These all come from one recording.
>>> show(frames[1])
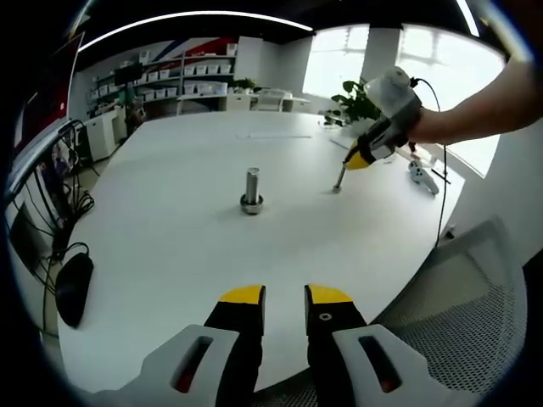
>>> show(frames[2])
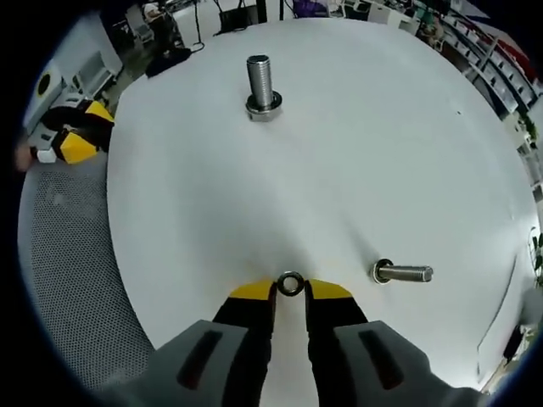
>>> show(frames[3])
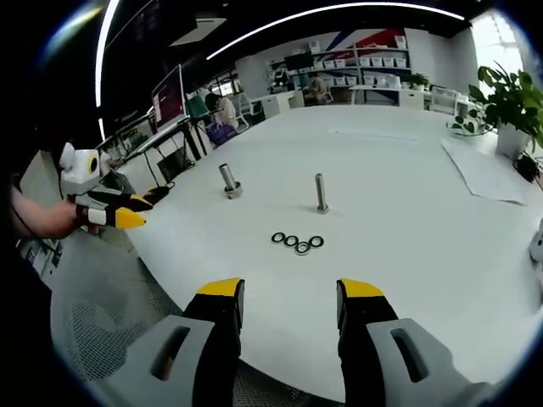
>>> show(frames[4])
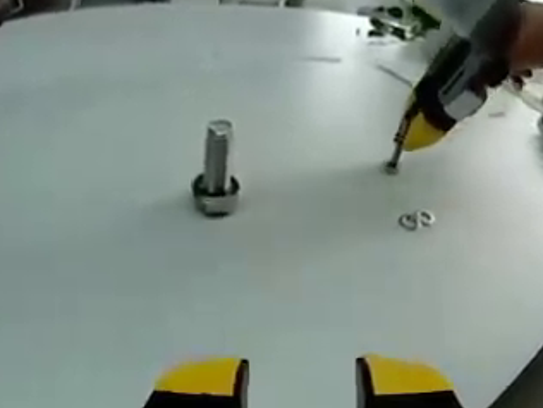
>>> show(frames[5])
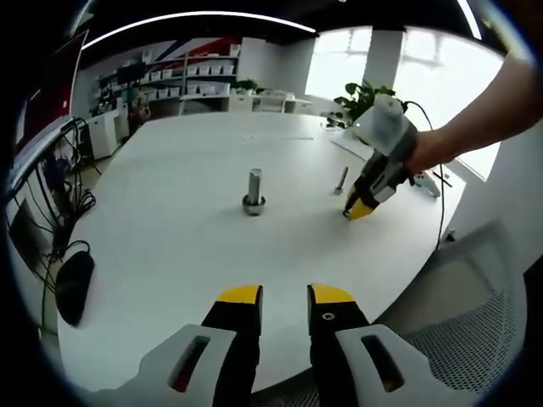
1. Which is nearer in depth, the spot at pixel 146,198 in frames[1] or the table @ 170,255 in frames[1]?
the table @ 170,255 in frames[1]
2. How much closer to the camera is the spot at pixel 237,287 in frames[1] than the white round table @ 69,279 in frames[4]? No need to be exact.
0.03 m
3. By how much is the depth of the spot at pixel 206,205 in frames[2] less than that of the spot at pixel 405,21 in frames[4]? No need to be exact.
0.68 m
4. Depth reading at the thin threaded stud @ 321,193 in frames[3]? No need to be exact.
0.24 m
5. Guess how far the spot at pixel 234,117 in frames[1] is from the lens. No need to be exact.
0.83 m
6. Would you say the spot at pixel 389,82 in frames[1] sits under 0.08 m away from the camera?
nope
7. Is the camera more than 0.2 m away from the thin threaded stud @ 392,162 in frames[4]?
yep
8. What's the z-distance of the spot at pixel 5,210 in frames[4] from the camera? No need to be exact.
0.24 m
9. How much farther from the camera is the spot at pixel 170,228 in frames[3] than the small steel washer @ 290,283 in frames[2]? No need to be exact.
0.20 m
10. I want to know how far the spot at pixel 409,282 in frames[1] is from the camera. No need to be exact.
0.20 m
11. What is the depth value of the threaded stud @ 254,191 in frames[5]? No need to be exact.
0.25 m
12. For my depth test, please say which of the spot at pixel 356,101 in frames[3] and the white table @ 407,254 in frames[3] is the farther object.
the spot at pixel 356,101 in frames[3]
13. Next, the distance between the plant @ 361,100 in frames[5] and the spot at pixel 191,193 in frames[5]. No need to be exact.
0.98 m
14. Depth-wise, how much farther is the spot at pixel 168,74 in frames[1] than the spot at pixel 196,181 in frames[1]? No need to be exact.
2.71 m
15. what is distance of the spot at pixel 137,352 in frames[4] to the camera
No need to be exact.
0.18 m
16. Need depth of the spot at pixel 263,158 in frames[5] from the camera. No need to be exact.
0.45 m
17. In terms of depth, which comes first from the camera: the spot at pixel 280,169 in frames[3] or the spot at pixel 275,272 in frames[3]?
the spot at pixel 275,272 in frames[3]
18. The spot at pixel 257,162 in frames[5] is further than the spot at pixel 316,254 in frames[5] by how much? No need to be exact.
0.19 m
